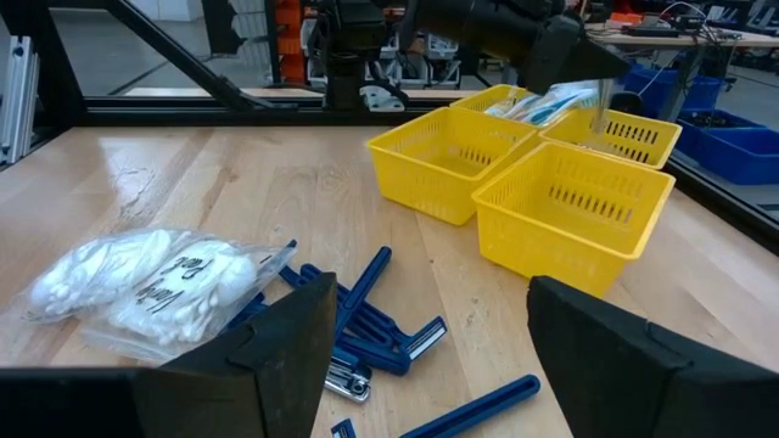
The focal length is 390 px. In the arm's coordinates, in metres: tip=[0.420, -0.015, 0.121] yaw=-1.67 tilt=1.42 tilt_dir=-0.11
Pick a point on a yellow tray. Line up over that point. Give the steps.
Yellow tray: pixel (569, 207)
Spot straight below the gripper: below the image
Gap right in the image ~ 0.166 m
Gap up in the image ~ 0.255 m
Image right, in the arm's axes = (cos(yaw), sin(yaw)) = (cos(-1.67), sin(-1.67)) = (-0.099, -0.995)
Image up, in the arm's axes = (-sin(yaw), cos(yaw)) = (0.995, -0.099)
Move = gap right * image right + gap up * image up = 0.166 * (-0.099, -0.995) + 0.255 * (0.995, -0.099) = (0.237, -0.190) m
Target = tip + move = (0.420, -0.015) + (0.237, -0.190) = (0.657, -0.205) m
Length of the move = sqrt(0.237**2 + (-0.190)**2) = 0.304 m
Already lined up (within 0.02 m)? 0.304 >= 0.02, so no
